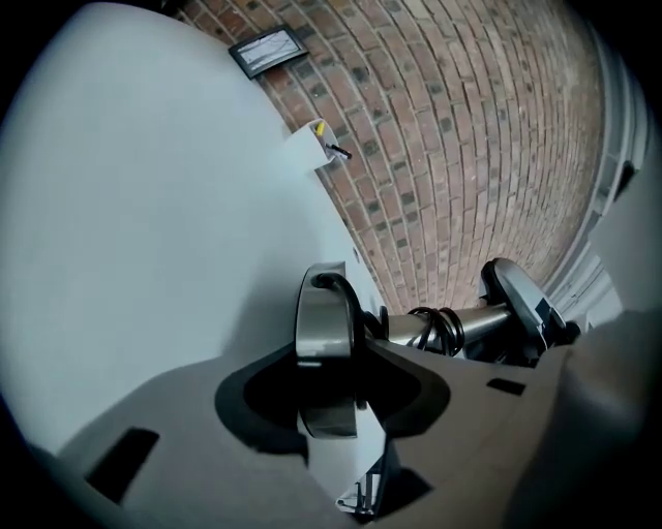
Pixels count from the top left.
> In the actual world, point <284, 173> is how far from point <445, 135>? Measure in cm. Answer in a sentence.
The distance is about 45.7 cm.
> In this image, which is closer: point <368, 170> or point <216, 258>? Answer in a sentence.
The closer one is point <216, 258>.
> closer one? point <303, 212> / point <454, 241>
Tell me briefly.
Looks like point <303, 212>.
> Determine whether point <269, 301> is positioned farther from the camera than point <445, 135>. Reply YES or NO.
NO
> Say the depth of point <284, 173>. Measure in cm. Tell me briefly.
23.7 cm or so.
> I need the actual distance from point <454, 241> to point <269, 301>, not the on-screen one. Measure in cm. Tell me briefly.
Just about 74.0 cm.
